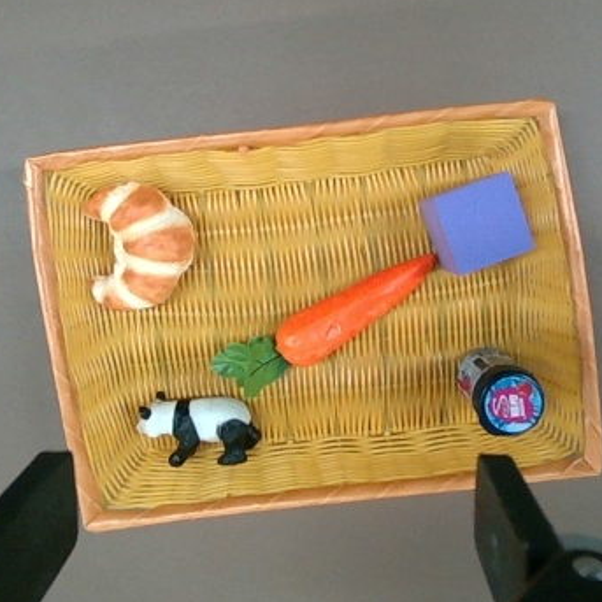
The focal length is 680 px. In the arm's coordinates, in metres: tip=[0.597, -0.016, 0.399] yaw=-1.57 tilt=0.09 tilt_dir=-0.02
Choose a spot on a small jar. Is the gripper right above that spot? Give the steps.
Small jar: at (506, 395)
Where the gripper would land: (305, 316)
Gap right in the picture ≈ 0.141 m
Gap up in the picture ≈ -0.051 m
Picture right, in the arm's axes = (cos(yaw), sin(yaw)) = (cos(-1.57), sin(-1.57)) = (0.001, -1.000)
Picture up, in the arm's axes = (-sin(yaw), cos(yaw)) = (1.000, 0.001)
Move = gap right * picture right + gap up * picture up = 0.141 * (0.001, -1.000) + (-0.051) * (1.000, 0.001) = (-0.051, -0.141) m
Target = tip + move = (0.597, -0.016) + (-0.051, -0.141) = (0.546, -0.157) m
Length of the move = sqrt((-0.051)^2 + (-0.141)^2) = 0.150 m
Lined up (within 0.02 m)? 0.150 >= 0.02, so no
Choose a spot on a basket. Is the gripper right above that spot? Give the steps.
Basket: at (299, 211)
Where the gripper would land: (305, 316)
Gap right in the picture ≈ -0.004 m
Gap up in the picture ≈ 0.084 m
Picture right, in the arm's axes = (cos(yaw), sin(yaw)) = (cos(-1.57), sin(-1.57)) = (0.001, -1.000)
Picture up, in the arm's axes = (-sin(yaw), cos(yaw)) = (1.000, 0.001)
Move = gap right * picture right + gap up * picture up = -0.004 * (0.001, -1.000) + 0.084 * (1.000, 0.001) = (0.084, 0.004) m
Target = tip + move = (0.597, -0.016) + (0.084, 0.004) = (0.681, -0.012) m
Length of the move = sqrt(0.084^2 + 0.004^2) = 0.084 m
Lined up (within 0.02 m)? 0.084 >= 0.02, so no
